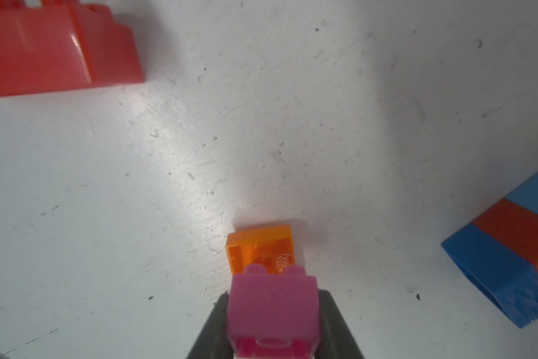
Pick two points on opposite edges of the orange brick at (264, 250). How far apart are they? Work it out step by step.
Physical size ≈ 3.2 cm
Edges: (227, 257), (293, 246)
Apparent size = sqrt((293 - 227)^2 + (257 - 246)^2) = 67 px
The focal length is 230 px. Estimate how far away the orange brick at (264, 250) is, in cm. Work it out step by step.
Distance from the camera = focal length * physical size / apparent size = 230 * 3.2 / 67 = 11.0 cm
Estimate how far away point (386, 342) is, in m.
0.152
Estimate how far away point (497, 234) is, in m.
0.111
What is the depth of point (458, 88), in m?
0.101
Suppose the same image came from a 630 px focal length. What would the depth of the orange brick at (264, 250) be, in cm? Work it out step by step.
Distance from the camera = focal length * physical size / apparent size = 630 * 3.2 / 67 = 30.1 cm
